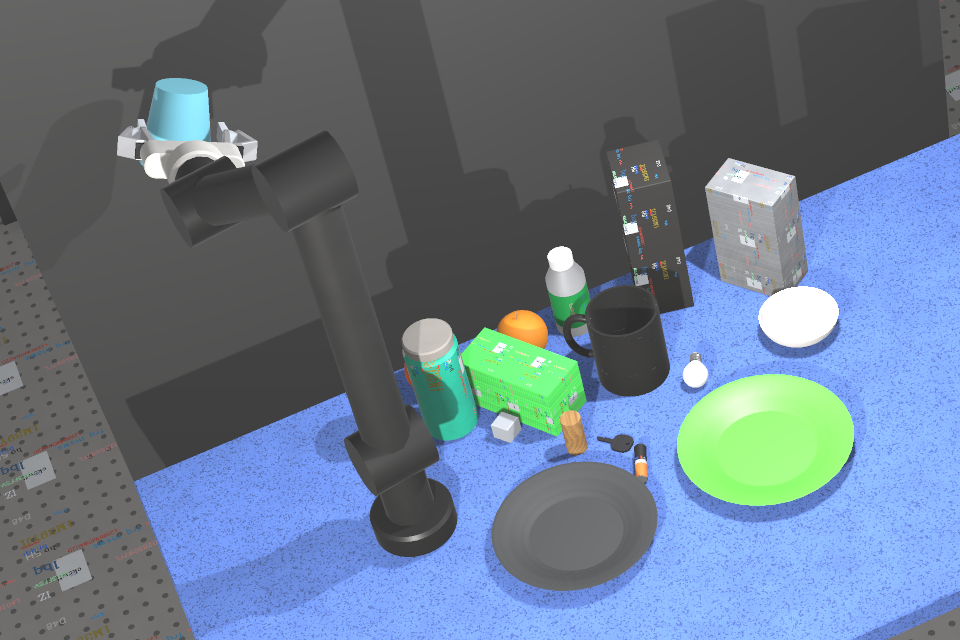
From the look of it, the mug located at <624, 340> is 276 cm from the camera.
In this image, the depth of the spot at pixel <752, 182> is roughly 282 cm.
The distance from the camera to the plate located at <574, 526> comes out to 270 cm.
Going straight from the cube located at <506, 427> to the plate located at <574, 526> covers 17 cm.
